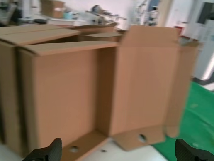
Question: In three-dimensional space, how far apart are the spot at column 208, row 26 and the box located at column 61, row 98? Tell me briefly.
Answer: My estimate is 250.8 centimeters.

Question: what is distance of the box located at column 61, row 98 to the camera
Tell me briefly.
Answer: Approximately 31.2 centimeters.

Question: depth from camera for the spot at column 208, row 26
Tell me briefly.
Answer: Close to 218.6 centimeters.

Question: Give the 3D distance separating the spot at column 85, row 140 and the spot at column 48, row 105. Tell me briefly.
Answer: approx 15.5 centimeters

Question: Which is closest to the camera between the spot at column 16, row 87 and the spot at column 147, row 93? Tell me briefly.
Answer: The spot at column 16, row 87, by the look of it.

